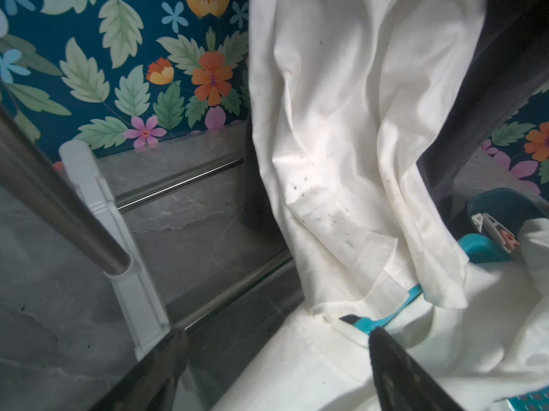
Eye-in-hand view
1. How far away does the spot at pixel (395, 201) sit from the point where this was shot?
7.8 inches
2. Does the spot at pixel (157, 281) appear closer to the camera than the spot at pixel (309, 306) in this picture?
nope
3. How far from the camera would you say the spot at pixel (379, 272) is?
6.9 inches
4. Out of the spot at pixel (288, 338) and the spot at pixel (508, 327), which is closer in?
the spot at pixel (288, 338)
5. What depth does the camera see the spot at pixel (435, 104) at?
7.3 inches
